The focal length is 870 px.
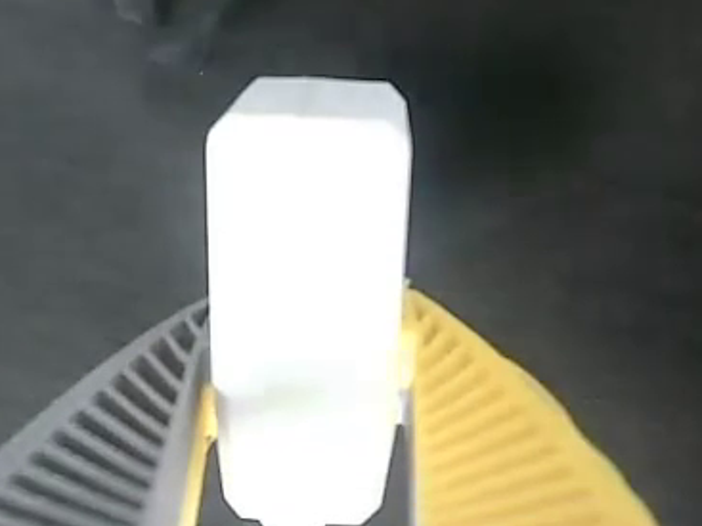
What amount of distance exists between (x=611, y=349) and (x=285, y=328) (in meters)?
0.075

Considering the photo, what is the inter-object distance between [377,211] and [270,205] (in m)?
0.011

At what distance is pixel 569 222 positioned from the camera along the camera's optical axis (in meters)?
0.140

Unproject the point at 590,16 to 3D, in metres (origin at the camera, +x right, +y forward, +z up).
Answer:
(0.034, 0.125, 0.036)

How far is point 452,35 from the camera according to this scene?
0.413 feet

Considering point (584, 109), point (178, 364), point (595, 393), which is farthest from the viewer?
point (595, 393)

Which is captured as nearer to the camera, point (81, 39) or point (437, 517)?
point (437, 517)

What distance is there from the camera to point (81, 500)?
0.283 feet

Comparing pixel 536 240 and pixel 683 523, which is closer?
pixel 536 240

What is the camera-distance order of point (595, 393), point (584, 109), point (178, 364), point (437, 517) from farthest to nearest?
point (595, 393) → point (584, 109) → point (178, 364) → point (437, 517)

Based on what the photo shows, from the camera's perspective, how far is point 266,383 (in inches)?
4.01

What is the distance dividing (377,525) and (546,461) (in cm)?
8.5

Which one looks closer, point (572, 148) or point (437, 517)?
point (437, 517)

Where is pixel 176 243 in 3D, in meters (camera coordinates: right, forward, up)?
(-0.028, 0.141, 0.003)

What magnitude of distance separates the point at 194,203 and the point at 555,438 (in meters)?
0.070

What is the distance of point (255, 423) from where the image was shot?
106 millimetres

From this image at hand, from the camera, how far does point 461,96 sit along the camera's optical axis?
0.130 m

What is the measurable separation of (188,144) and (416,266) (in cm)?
4.2

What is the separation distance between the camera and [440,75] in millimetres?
129

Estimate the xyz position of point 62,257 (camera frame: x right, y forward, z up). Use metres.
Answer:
(-0.048, 0.142, 0.001)

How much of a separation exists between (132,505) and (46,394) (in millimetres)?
76

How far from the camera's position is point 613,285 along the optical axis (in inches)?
5.72

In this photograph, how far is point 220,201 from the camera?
89 millimetres
